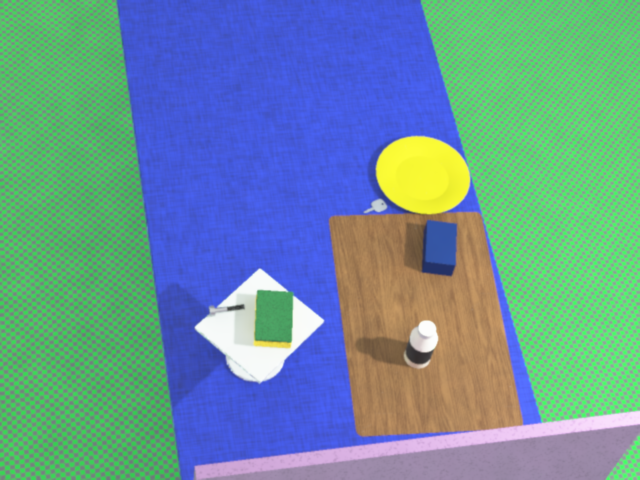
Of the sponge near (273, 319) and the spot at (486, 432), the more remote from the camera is the sponge near (273, 319).
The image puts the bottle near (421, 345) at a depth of 2.41m.
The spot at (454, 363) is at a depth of 2.49m.
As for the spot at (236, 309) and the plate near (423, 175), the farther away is the plate near (423, 175).
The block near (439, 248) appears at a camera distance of 2.57m.
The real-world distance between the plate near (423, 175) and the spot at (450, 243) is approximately 0.19m.
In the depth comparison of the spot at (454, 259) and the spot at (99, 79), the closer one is the spot at (454, 259).
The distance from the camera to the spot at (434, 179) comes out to 2.70m.
